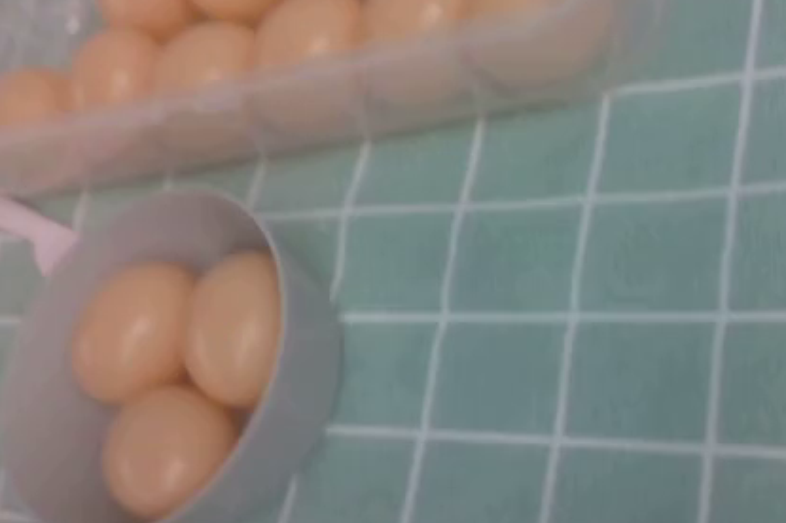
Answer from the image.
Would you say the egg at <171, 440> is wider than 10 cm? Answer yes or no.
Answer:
No.
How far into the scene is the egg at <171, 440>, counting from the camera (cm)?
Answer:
Around 36.1 cm.
